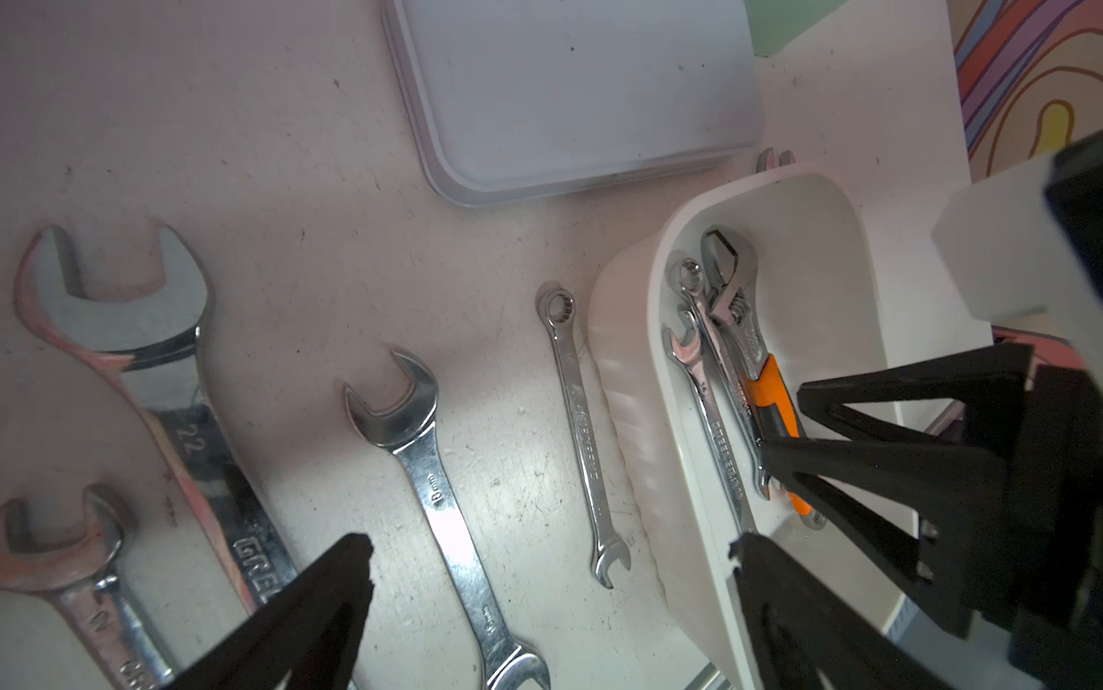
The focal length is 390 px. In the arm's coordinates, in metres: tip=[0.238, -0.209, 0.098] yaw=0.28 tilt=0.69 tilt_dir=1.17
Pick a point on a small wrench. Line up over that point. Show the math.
Small wrench: pixel (610, 549)
Going straight down, the gripper lands at: (461, 470)
Offset right in the picture: about 0.080 m
Offset up in the picture: about -0.048 m
Picture right, in the arm's axes = (cos(yaw), sin(yaw)) = (cos(0.28), sin(0.28)) = (0.961, 0.276)
Picture up, in the arm's axes = (-sin(yaw), cos(yaw)) = (-0.276, 0.961)
Move = offset right * picture right + offset up * picture up = 0.080 * (0.961, 0.276) + (-0.048) * (-0.276, 0.961) = (0.090, -0.024) m
Goal = tip + move = (0.238, -0.209) + (0.090, -0.024) = (0.328, -0.233) m
Length of the move = sqrt(0.090^2 + (-0.024)^2) = 0.093 m
Lined up to begin with (within 0.02 m)? 0.093 >= 0.02, so no
